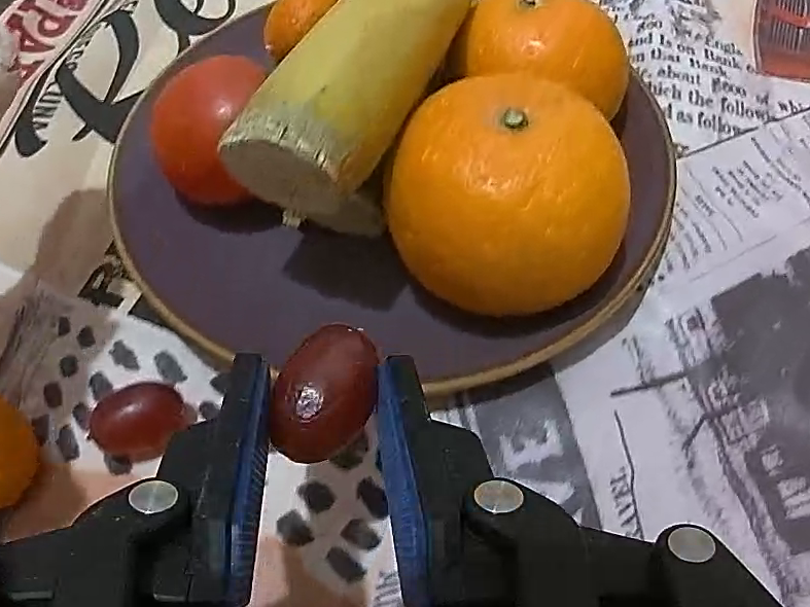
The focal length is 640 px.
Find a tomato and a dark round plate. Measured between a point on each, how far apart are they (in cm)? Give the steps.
Tomato: pixel (206, 96), depth ≈ 19.1 cm
Dark round plate: pixel (240, 281), depth ≈ 19.7 cm
Offset across the image ≈ 5.8 cm
Depth offset = 19.7 - 19.1 = 0.6 cm
Total distance = √(offset across the image² + depth offset²) = √(5.8² + 0.6²) = 5.8 cm
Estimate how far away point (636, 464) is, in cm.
14.2
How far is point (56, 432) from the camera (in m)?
0.178
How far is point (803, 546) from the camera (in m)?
0.113
